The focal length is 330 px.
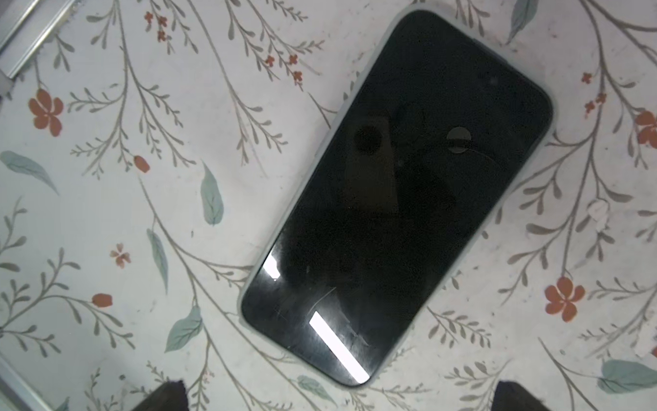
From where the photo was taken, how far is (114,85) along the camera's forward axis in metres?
0.152

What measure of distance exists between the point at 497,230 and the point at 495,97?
0.053 metres

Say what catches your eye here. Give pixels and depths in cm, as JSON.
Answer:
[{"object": "black-screened phone", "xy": [398, 195], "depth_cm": 13.4}]

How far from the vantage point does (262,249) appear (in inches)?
6.10

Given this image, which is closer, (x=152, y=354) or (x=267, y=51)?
(x=267, y=51)

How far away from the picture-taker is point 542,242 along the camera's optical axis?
0.138 metres

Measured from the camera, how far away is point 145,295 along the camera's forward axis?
0.548 ft

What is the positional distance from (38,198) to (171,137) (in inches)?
2.94

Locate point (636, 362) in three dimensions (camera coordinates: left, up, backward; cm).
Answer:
(-14.0, -6.7, -14.1)

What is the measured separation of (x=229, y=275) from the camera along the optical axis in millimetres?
159

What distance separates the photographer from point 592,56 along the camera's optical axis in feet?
0.408

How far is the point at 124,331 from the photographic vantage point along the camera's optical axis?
17.2cm

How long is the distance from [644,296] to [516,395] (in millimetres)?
102

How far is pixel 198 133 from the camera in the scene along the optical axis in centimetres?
15.0

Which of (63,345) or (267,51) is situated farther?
(63,345)

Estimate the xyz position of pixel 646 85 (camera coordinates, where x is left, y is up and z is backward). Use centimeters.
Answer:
(-12.5, 4.4, -12.3)

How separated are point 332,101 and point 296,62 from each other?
0.021 meters

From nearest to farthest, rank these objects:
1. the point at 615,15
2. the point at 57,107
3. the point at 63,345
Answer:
1. the point at 615,15
2. the point at 57,107
3. the point at 63,345
